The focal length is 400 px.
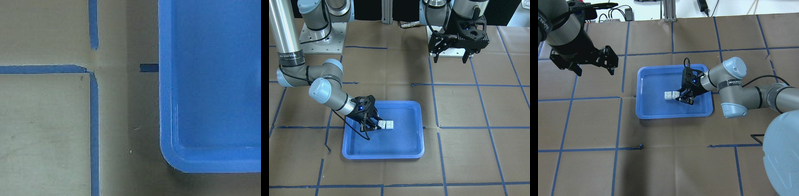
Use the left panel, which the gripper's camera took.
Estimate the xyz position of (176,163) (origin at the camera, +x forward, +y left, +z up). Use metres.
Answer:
(0.463, -0.053, -0.075)

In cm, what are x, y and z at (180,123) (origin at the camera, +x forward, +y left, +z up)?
(49.2, -6.2, -3.1)

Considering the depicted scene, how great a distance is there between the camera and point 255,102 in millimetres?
493

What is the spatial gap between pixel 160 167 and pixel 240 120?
0.371 feet

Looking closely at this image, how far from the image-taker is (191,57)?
19.23 inches

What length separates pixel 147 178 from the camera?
1.623 ft

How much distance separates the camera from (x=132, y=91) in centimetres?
48.9

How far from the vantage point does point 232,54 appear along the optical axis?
49.0cm

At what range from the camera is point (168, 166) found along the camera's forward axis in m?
0.495

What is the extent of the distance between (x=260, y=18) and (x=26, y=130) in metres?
0.316

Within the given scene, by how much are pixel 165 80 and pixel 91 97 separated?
0.095 meters

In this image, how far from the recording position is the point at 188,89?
1.608ft

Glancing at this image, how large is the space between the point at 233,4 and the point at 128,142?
209 mm

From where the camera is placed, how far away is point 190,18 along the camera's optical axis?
1.595 ft

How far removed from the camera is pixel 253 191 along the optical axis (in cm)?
49.9

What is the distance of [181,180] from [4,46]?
27.4cm

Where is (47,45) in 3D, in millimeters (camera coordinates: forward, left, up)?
(484, 101, 63)

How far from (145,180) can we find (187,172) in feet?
0.175
